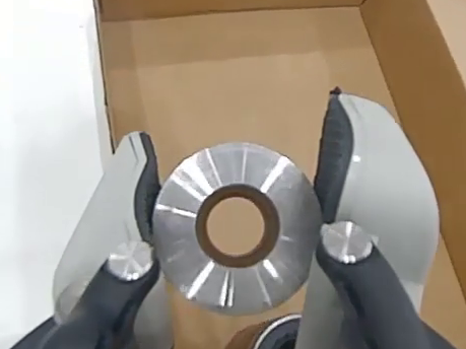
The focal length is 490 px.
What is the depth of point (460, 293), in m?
0.307
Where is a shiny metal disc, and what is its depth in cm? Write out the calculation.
Pixel: (261, 279)
Edge pixels: (218, 312), (252, 145)
Size in the image = √((252 - 218)² + (312 - 145)²) = 170 px
Real size ≈ 3.9 cm
Depth = focal length · real size / size in the image = 490 · 3.9 / 170 = 11.2 cm
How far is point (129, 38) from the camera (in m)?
0.338
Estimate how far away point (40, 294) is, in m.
0.264
